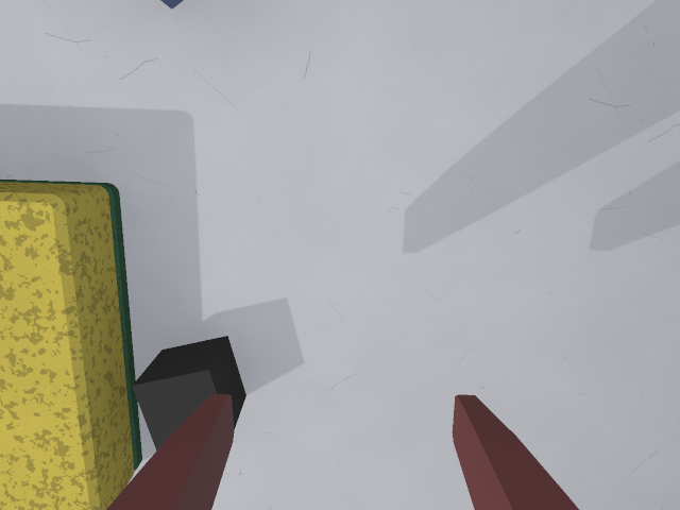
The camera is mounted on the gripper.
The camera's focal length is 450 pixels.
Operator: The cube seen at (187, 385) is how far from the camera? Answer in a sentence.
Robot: It's 136 millimeters away.
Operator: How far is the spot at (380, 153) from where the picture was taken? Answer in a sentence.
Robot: I'd say 144 millimeters.
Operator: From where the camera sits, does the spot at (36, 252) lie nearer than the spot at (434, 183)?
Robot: yes
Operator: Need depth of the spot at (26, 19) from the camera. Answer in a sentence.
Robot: It's roughly 133 millimeters from the lens.
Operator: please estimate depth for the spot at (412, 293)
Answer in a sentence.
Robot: I'd say 155 millimeters.
